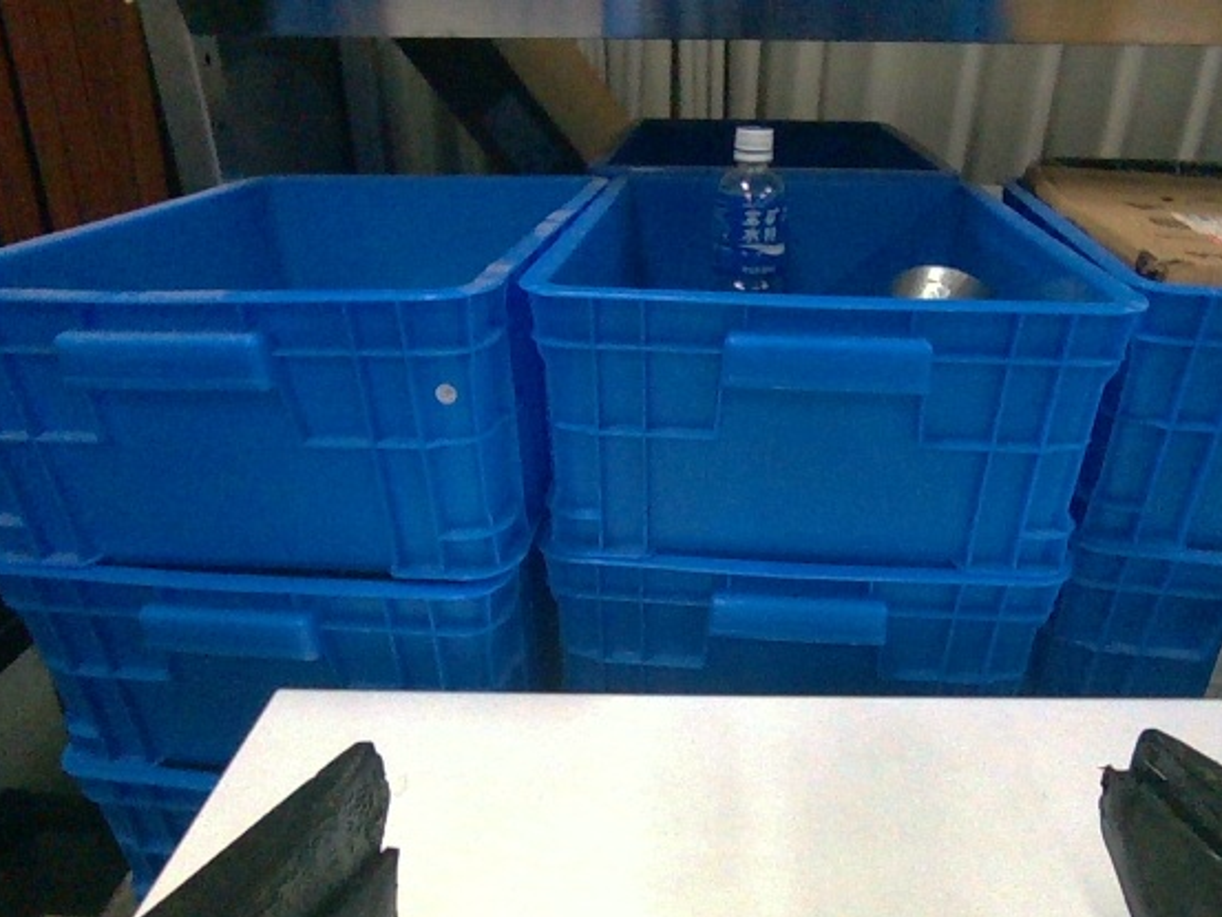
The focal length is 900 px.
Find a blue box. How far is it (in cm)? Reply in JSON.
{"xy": [834, 420], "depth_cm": 46.9}
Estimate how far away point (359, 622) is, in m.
0.50
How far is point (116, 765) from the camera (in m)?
0.58
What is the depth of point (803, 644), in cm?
54.2
